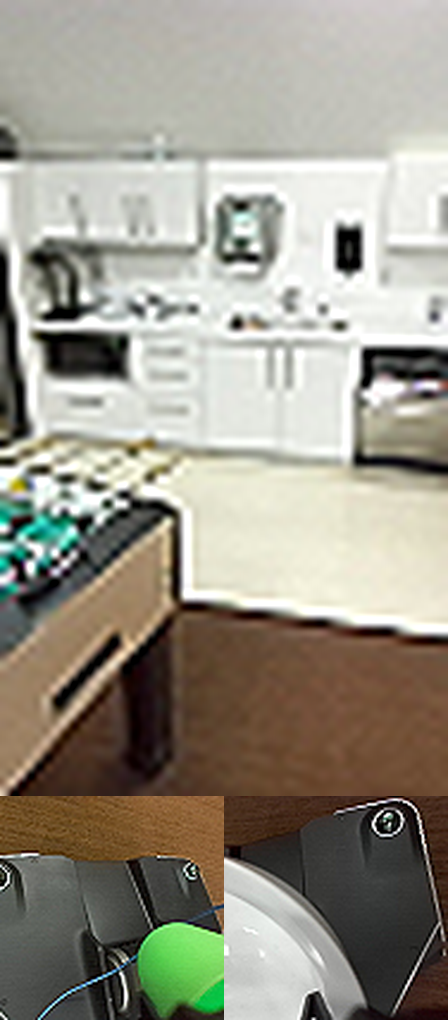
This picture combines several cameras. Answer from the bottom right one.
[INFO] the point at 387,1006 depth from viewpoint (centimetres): 36.1
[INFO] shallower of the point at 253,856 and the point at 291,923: point at 291,923
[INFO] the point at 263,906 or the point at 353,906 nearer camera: point at 263,906
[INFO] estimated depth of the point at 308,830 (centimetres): 45.3
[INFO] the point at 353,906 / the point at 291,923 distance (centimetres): 28.0
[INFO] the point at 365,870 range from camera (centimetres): 41.5
